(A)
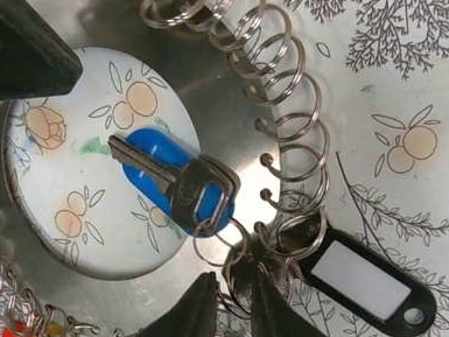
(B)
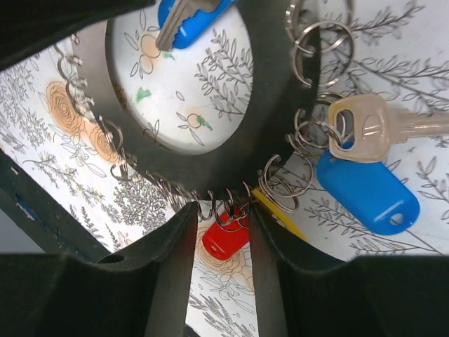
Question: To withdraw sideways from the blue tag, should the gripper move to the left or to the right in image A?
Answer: right

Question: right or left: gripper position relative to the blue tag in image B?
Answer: left

